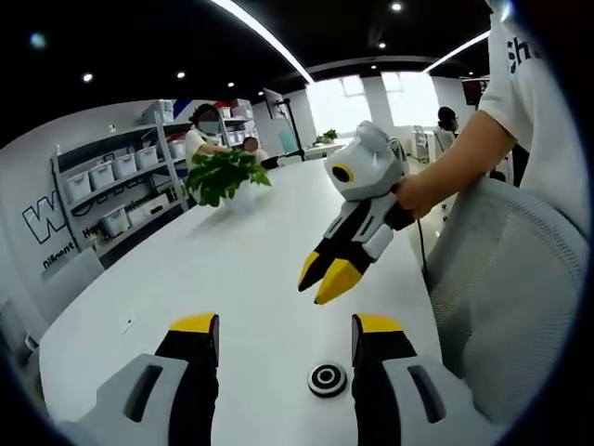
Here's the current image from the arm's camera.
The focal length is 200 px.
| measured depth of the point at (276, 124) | 521 centimeters |
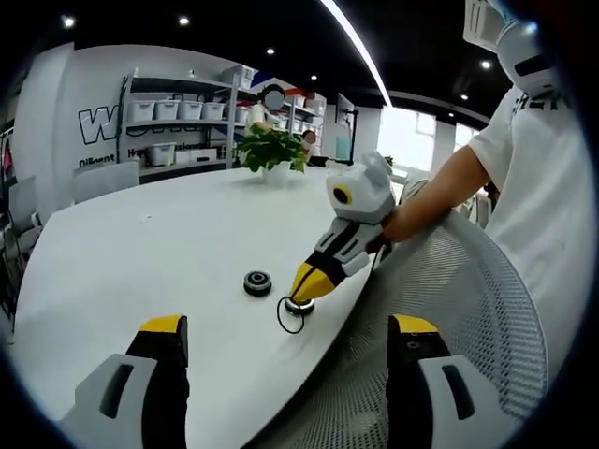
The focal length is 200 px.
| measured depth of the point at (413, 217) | 26 centimeters |
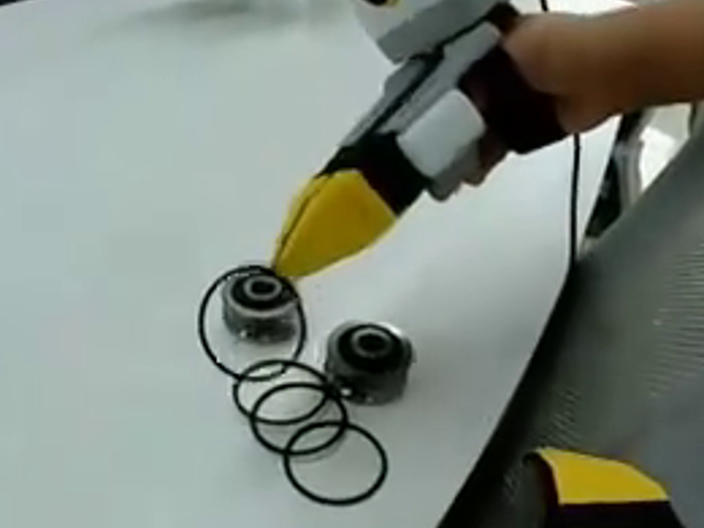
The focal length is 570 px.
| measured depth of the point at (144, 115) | 52 centimeters |
